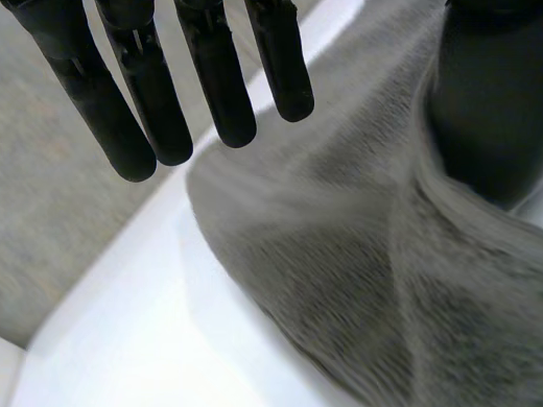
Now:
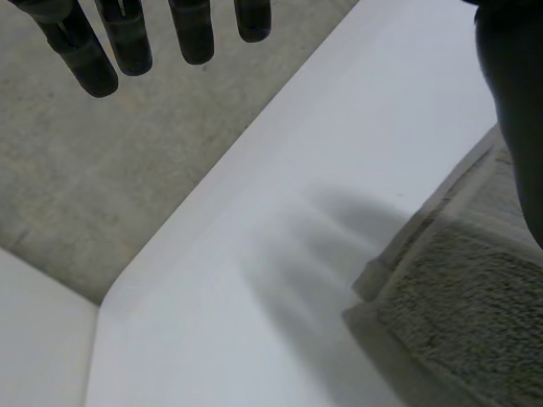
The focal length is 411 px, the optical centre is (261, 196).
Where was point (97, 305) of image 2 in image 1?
[23, 348]
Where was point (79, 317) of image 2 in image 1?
[3, 362]
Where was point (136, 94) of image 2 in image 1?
[63, 145]
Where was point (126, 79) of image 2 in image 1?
[51, 130]
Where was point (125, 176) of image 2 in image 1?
[52, 221]
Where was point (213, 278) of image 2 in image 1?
[116, 320]
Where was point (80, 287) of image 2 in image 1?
[8, 331]
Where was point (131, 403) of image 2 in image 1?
out of view
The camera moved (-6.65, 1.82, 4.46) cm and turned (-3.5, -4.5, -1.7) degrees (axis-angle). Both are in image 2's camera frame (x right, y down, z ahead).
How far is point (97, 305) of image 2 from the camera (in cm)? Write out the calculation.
Match in image 1: (23, 348)
Lens distortion: small
Without the rotation = (23, 348) rotated by (3.5, 4.5, 1.7) degrees = (65, 308)
Disparity in x = 65 − 97 = -32 px
Pixels from centre = 65 − 261 = -196 px
Depth = (focal length × move right − pixels from centre × move ahead) / disparity = (411 × (-6.65) − (-196) × 4.46) / (-32) = (-2733.15 − (-874.16)) / (-32) = -1858.99 / (-32) = 58.1 cm
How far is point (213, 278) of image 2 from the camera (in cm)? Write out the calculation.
Match in image 1: (116, 320)
Lens distortion: small
Without the rotation = (116, 320) rotated by (3.5, 4.5, 1.7) degrees = (150, 287)
Disparity in x = 150 − 213 = -63 px
Pixels from centre = 150 − 261 = -111 px
Depth = (focal length × move right − pixels from centre × move ahead) / disparity = (411 × (-6.65) − (-111) × 4.46) / (-63) = (-2733.15 − (-495.06)) / (-63) = -2238.09 / (-63) = 35.5 cm
